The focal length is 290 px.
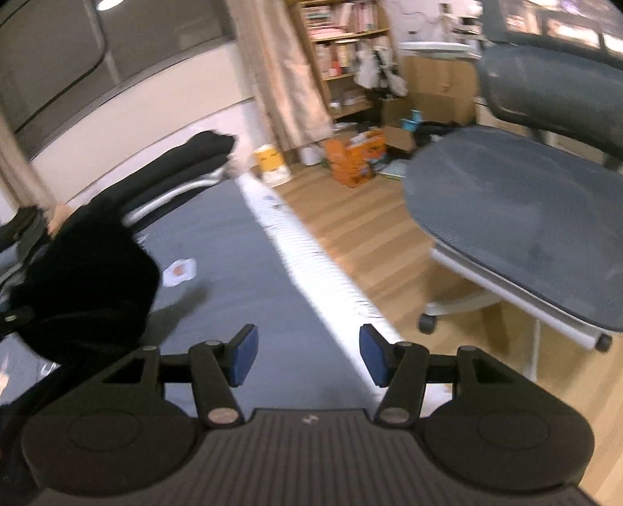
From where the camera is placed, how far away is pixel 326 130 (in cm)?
157.7

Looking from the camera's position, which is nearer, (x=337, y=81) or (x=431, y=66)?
(x=431, y=66)

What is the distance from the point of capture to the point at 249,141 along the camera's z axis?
1681 mm

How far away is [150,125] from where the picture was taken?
4.560 ft

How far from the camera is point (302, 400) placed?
0.812ft

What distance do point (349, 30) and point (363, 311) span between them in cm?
171.6

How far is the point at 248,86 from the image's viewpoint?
1.501 metres

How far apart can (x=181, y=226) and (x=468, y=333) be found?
0.757 meters

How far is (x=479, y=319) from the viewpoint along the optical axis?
70.0 cm

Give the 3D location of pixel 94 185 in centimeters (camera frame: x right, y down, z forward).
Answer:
(-131.4, -42.3, 138.5)

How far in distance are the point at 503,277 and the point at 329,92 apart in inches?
60.83

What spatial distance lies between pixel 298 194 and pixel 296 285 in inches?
46.53

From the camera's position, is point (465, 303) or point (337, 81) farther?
point (337, 81)

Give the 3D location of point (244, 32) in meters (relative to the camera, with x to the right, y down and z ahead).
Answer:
(-0.358, -1.203, 1.226)

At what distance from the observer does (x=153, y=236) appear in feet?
1.946

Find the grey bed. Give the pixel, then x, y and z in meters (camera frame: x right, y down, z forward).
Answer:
(242,273), at (-0.100, 0.029, 0.416)

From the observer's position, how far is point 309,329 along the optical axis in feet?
1.044

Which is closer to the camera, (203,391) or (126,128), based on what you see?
(203,391)
